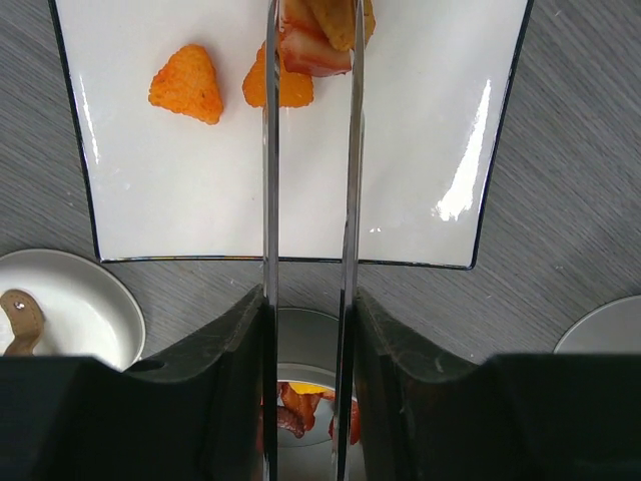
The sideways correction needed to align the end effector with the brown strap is 0.170 meters to the left.
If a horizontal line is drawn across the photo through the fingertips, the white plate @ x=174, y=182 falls above it.
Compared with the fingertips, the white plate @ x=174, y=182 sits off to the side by 0.073 meters to the left.
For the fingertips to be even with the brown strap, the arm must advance 0.035 meters.
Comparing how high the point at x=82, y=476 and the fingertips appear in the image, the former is lower.
